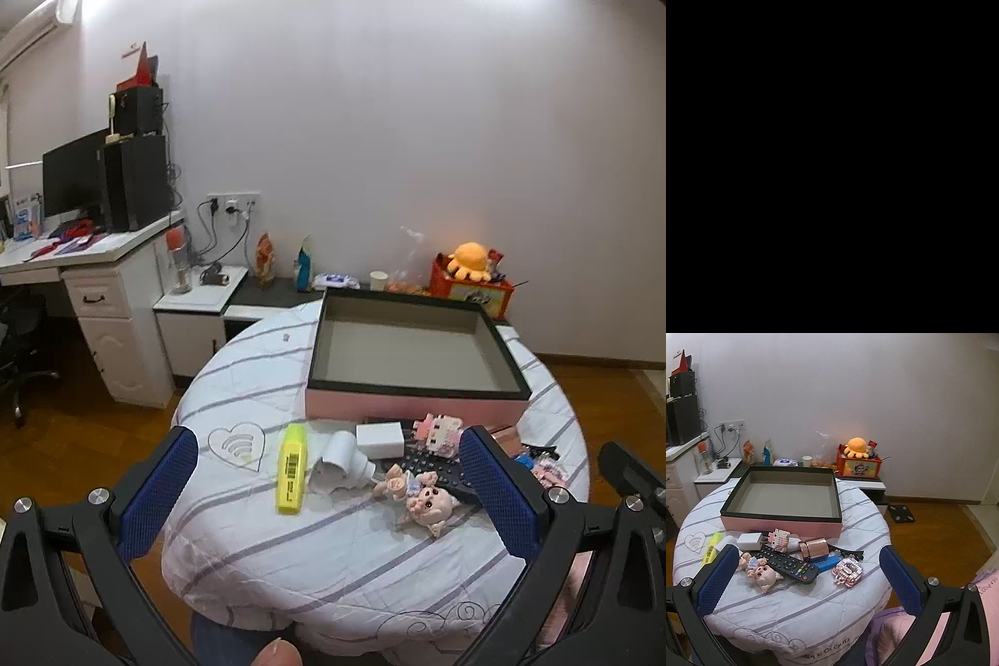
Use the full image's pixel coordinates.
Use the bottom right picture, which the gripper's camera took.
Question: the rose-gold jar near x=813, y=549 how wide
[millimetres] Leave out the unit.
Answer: 50

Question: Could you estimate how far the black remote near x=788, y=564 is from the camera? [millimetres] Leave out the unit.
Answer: 290

